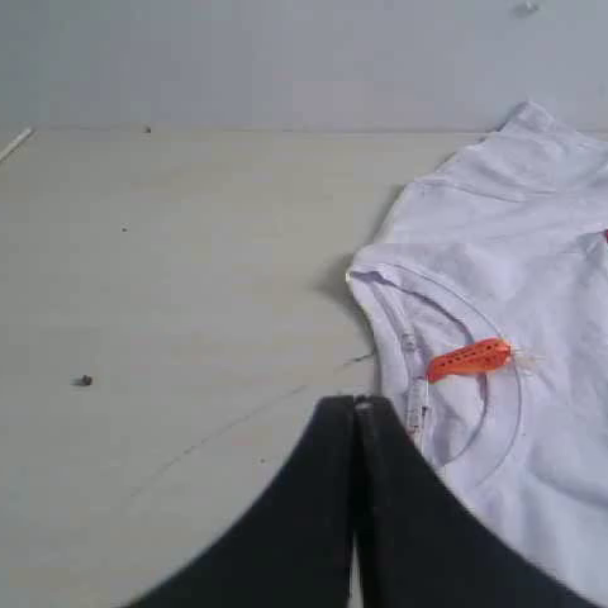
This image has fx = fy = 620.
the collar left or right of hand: right
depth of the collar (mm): 336
